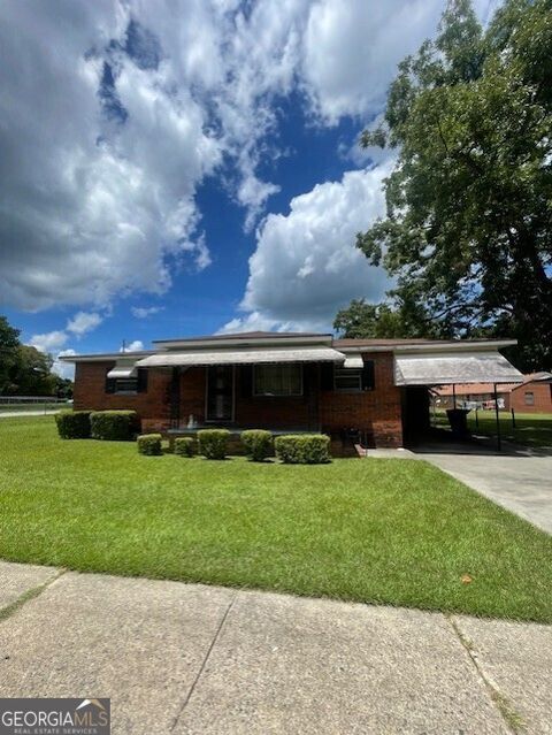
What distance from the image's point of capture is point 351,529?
5.04m

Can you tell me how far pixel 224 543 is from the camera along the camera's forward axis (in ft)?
14.9

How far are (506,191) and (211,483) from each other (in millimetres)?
14341

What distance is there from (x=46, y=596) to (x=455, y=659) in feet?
11.0

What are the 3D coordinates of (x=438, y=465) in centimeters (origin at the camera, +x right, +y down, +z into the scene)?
(423, 254, 1005)

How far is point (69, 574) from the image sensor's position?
385cm

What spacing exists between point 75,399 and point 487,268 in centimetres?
2035

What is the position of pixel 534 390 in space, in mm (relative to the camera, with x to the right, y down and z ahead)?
(30190, 2690, 45188)

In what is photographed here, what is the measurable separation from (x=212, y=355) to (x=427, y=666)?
1108 cm

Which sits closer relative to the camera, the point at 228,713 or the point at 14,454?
the point at 228,713

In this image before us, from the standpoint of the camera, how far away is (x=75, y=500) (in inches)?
244

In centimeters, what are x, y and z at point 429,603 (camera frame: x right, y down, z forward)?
(131, 201, 329)

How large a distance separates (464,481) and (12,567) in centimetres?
790

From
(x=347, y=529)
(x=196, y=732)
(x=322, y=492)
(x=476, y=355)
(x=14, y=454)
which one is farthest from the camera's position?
(x=476, y=355)

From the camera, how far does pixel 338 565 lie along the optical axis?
3.98m

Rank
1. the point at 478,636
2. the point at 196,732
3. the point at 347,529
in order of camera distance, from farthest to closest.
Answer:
the point at 347,529
the point at 478,636
the point at 196,732

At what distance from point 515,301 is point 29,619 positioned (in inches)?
885

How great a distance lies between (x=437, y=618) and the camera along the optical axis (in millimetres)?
3111

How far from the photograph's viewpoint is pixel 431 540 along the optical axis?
15.5 feet

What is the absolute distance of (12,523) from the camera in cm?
519

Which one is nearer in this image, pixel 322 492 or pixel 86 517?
pixel 86 517

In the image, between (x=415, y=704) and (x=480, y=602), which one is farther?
(x=480, y=602)

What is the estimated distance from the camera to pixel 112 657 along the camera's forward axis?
2607 mm
